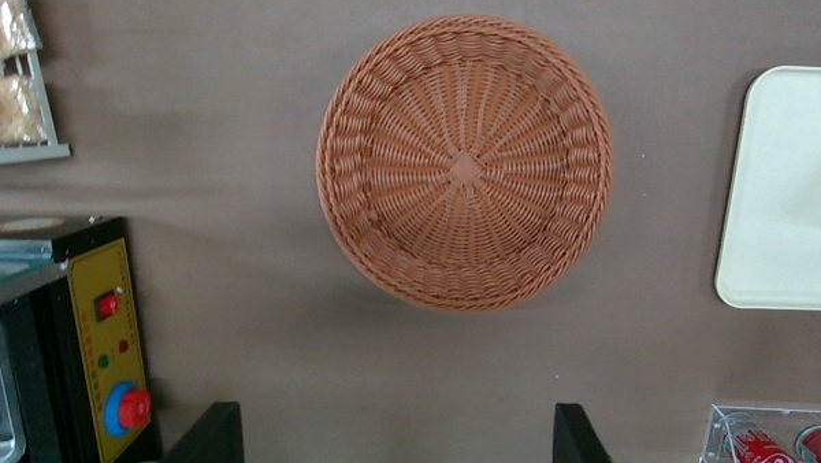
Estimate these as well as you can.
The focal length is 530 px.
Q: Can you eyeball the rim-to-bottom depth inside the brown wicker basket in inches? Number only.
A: 2
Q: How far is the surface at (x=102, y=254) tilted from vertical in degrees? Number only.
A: 2
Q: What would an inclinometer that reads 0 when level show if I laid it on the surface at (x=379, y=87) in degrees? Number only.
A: 49
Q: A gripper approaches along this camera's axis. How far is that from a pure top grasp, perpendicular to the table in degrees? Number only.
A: 14
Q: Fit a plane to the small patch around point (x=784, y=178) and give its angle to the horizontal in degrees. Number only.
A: 0
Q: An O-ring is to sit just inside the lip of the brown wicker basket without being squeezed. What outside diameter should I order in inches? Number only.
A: 11
